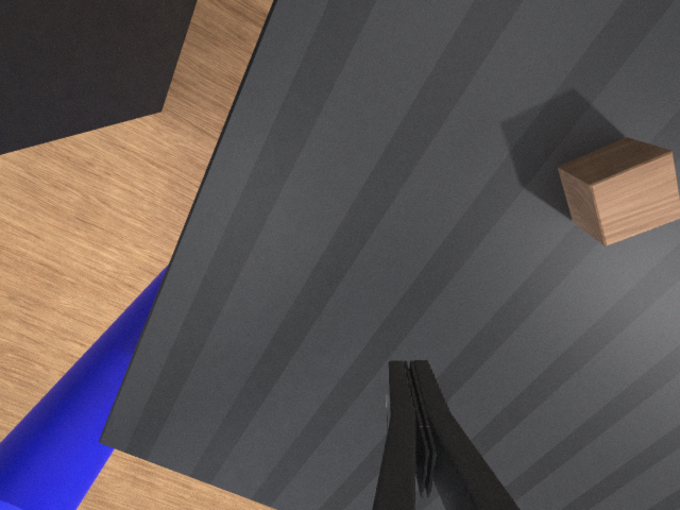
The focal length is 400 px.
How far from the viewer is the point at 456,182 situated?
0.638 ft

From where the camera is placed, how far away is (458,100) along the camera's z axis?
178 mm

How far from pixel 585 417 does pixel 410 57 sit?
248 mm

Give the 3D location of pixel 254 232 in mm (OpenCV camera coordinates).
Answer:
(-46, -12, 212)

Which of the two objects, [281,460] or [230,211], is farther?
[281,460]

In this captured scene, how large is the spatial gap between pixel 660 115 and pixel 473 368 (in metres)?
0.161

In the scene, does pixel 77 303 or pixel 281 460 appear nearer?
pixel 281 460

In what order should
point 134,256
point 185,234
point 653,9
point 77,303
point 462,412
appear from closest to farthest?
point 653,9
point 185,234
point 462,412
point 134,256
point 77,303

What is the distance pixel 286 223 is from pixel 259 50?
81 millimetres

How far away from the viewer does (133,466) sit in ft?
5.059

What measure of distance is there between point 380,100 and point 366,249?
7.5 cm

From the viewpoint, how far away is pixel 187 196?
1.033 metres

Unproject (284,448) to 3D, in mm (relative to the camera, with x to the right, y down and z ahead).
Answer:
(-41, 141, 288)

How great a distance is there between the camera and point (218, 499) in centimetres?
160.9

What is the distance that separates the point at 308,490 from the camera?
0.308 metres

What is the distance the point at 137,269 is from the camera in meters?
1.140

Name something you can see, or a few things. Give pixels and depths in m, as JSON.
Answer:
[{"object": "cube", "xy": [622, 190], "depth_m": 0.161}]

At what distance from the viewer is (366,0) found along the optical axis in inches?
6.41
